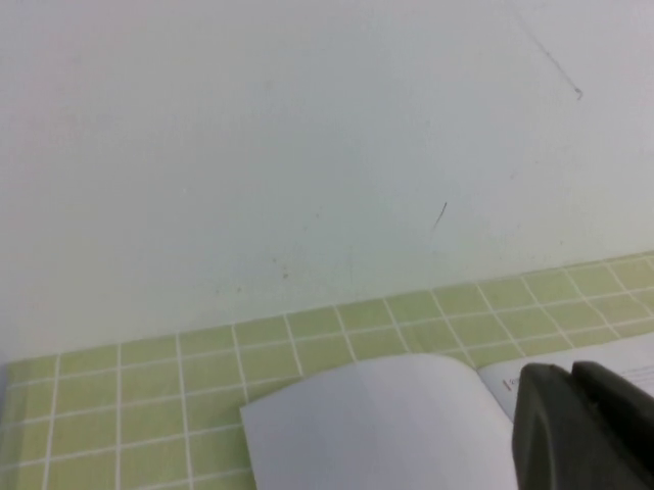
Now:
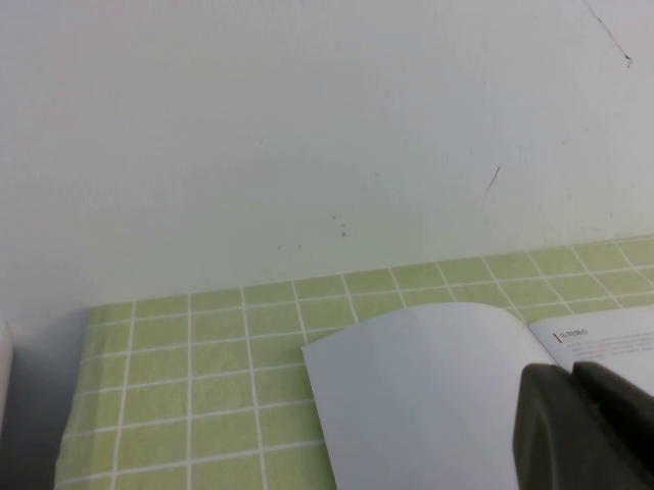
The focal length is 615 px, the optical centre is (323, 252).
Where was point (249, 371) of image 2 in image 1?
[184, 435]
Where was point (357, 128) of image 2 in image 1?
[295, 169]
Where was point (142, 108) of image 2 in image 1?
[55, 157]
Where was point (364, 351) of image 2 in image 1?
[307, 407]
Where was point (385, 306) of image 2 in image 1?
[331, 351]
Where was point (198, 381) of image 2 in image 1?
[128, 449]
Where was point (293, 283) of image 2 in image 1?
[234, 326]
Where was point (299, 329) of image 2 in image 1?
[240, 381]
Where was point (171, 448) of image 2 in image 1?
out of view
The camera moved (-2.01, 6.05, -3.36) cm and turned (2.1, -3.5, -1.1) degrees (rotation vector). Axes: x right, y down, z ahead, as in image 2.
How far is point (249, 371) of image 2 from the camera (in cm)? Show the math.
Match in image 1: (184, 435)
Lens distortion: small
With the camera's turn undone = (184, 435) rotated by (-2.1, 3.5, 1.1) degrees = (218, 455)
Parallax in y = 455 - 371 = 84 px
Pixels from centre = 455 - 252 = 203 px
Depth = (focal length * move down - pixels from centre * move ahead) / parallax = (615 * 6.05 - 203 * (-3.36)) / 84 = (3720.75 - (-682.08)) / 84 = 4402.83 / 84 = 52.4 cm
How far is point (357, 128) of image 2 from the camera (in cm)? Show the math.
Match in image 1: (295, 169)
Lens distortion: small
With the camera's turn undone = (295, 169) rotated by (-2.1, 3.5, 1.1) degrees = (334, 192)
Parallax in y = 192 - 128 = 64 px
Pixels from centre = 192 - 252 = -60 px
Depth = (focal length * move down - pixels from centre * move ahead) / parallax = (615 * 6.05 - (-60) * (-3.36)) / 64 = (3720.75 - 201.6) / 64 = 3519.15 / 64 = 55.0 cm
